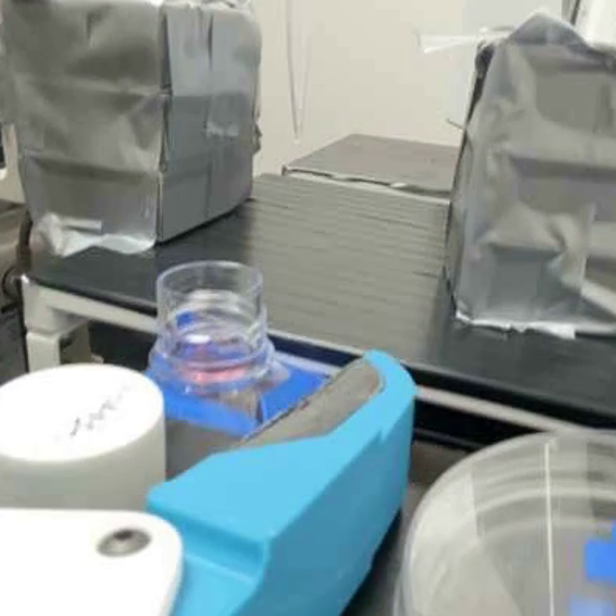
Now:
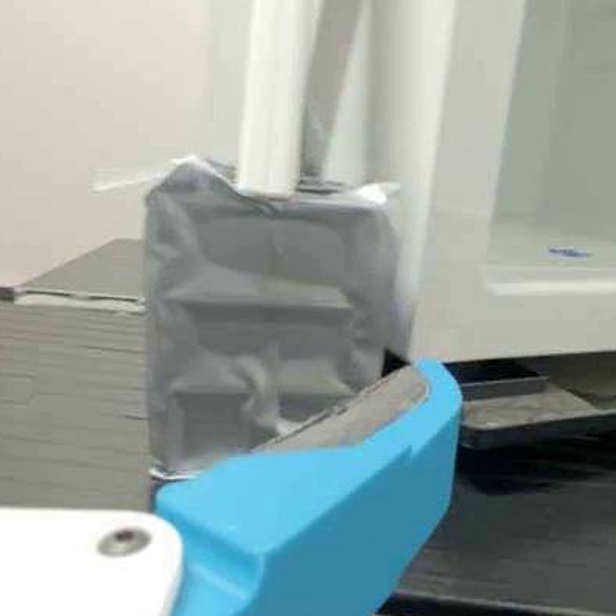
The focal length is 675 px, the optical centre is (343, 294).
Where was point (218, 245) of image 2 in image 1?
[554, 100]
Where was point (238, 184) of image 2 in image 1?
[586, 36]
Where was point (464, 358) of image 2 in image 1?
out of view
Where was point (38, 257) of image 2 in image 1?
[265, 155]
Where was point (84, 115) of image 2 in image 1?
[318, 16]
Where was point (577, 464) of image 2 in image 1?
out of view
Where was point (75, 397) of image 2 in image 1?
[368, 253]
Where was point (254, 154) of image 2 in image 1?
[607, 6]
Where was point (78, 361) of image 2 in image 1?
[360, 227]
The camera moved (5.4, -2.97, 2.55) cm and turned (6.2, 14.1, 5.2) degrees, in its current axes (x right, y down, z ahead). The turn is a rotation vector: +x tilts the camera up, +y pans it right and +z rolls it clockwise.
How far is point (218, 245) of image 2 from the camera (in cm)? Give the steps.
Same point in image 1: (554, 100)
Lens distortion: small
Without the rotation = (554, 100) rotated by (-6.2, -14.1, -5.2) degrees = (365, 174)
Disparity in x = 365 - 218 = 147 px
Pixels from centre = 365 - 343 = 22 px
Depth = (focal length · move right - pixels from centre · move ahead) / disparity = (675 · 5.4 - 22 · 2.55) / 147 = (3645 - 56.1) / 147 = 3588.9 / 147 = 24.4 cm
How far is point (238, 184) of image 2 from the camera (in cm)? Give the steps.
Same point in image 1: (586, 36)
Lens distortion: small
Without the rotation = (586, 36) rotated by (-6.2, -14.1, -5.2) degrees = (387, 116)
Disparity in x = 387 - 238 = 149 px
Pixels from centre = 387 - 343 = 44 px
Depth = (focal length · move right - pixels from centre · move ahead) / disparity = (675 · 5.4 - 44 · 2.55) / 149 = (3645 - 112.2) / 149 = 3532.8 / 149 = 23.7 cm
